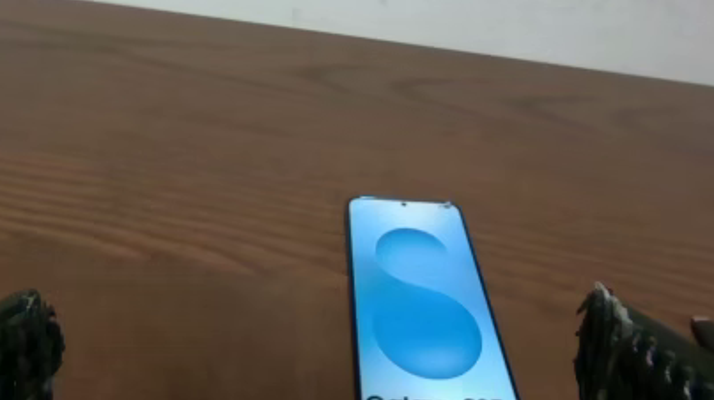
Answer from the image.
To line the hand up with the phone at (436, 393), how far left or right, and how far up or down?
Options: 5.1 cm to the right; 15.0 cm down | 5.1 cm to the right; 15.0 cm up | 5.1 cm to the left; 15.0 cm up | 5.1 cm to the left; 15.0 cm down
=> 5.1 cm to the right; 15.0 cm down
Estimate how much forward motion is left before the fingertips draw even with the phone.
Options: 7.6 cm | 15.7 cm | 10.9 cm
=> 10.9 cm
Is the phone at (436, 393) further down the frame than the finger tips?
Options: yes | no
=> yes
